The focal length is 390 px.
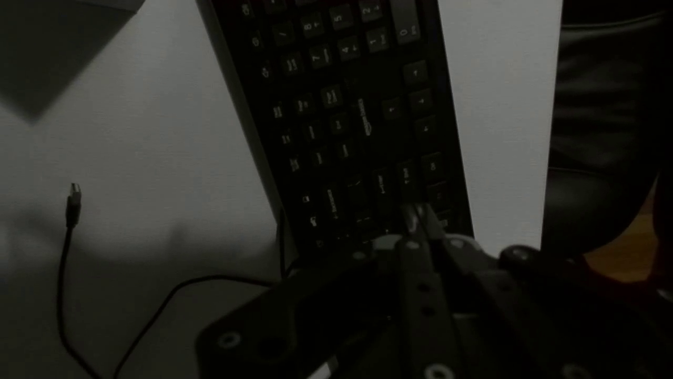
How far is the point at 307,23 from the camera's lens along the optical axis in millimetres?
242

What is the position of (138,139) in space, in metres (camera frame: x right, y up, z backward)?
(-0.152, 0.039, -0.294)

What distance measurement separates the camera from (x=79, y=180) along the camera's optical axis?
306 mm

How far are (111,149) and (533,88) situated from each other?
31.8 cm

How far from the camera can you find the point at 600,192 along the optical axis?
1.967 feet

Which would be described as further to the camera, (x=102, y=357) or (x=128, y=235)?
(x=102, y=357)

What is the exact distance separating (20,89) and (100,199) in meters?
0.095

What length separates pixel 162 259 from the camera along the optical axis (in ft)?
1.094

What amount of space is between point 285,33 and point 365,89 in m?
0.062

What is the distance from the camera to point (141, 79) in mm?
277

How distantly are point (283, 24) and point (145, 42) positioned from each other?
0.103 m

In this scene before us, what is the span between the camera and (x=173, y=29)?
264 mm

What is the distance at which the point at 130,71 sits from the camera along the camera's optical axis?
275mm

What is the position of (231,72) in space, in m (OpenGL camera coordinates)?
(-0.076, 0.084, -0.274)

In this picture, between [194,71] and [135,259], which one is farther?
[135,259]

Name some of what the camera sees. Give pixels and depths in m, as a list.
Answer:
- number keys (346,47): 0.248 m
- arrow keys (421,100): 0.265 m
- small pale logo (364,119): 0.268 m

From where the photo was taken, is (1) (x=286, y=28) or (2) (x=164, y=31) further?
(2) (x=164, y=31)

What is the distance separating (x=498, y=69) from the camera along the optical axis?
27.4cm
